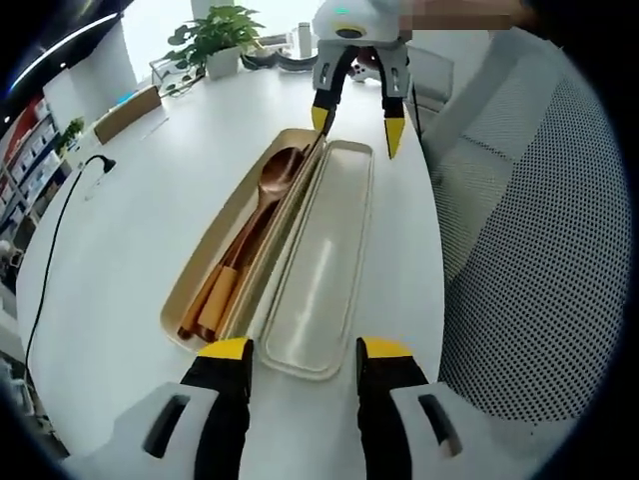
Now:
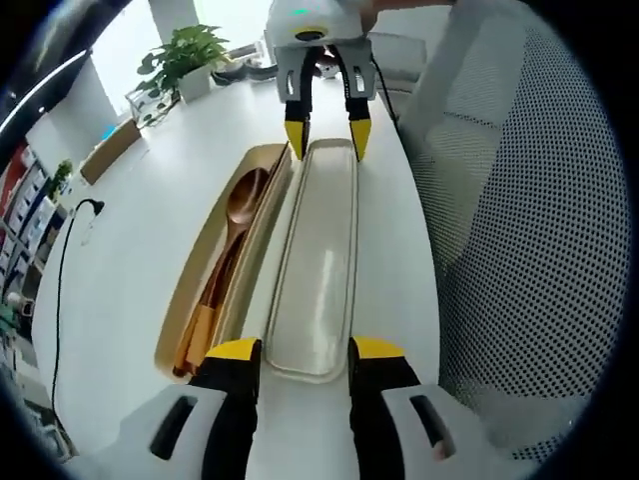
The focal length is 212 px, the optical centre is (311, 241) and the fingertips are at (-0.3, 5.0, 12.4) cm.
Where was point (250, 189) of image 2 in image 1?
[284, 165]
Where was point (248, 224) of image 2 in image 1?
[282, 194]
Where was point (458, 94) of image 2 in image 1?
[483, 122]
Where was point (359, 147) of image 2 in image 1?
[392, 143]
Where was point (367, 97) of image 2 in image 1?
[403, 97]
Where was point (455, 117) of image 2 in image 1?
[476, 144]
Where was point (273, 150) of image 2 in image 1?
[305, 134]
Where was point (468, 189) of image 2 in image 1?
[477, 210]
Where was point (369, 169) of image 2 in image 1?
[391, 173]
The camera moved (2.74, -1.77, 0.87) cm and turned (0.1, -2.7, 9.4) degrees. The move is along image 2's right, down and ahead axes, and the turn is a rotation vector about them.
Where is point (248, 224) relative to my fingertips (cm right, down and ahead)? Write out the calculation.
Match in image 1: (282, 194)
Lens distortion: small
Without the rotation = (282, 194) rotated by (-0.1, 2.7, -9.4) degrees = (285, 199)
Parallax in x = 285 - 248 = 37 px
Pixels from centre = 285 - 311 = -26 px
Depth = (focal length * move right - pixels from centre * move ahead) / parallax = (212 * 2.74 - (-26) * 0.87) / 37 = (580.88 - (-22.62)) / 37 = 603.5 / 37 = 16.3 cm
Right of the camera ≈ -5.0 cm
Down from the camera ≈ -1.3 cm
From the fingertips = (right, down, depth) - fingertips = (-5.0, -1.3, 16.3) - (-0.3, 5.0, 12.4) = (-4.7, -6.3, 3.9) cm
Is that point where the fingertips would close? no
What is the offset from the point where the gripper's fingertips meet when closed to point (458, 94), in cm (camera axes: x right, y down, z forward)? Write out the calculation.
Match in image 1: (483, 122)
Lens distortion: too large to triangulate
Depth ≈ 13.8 cm
Right of the camera ≈ 15.3 cm
Down from the camera ≈ -15.2 cm
From the fingertips = (right, down, depth) - fingertips = (15.3, -15.2, 13.8) - (-0.3, 5.0, 12.4) = (15.6, -20.2, 1.4) cm
Is that point where the fingertips would close? no
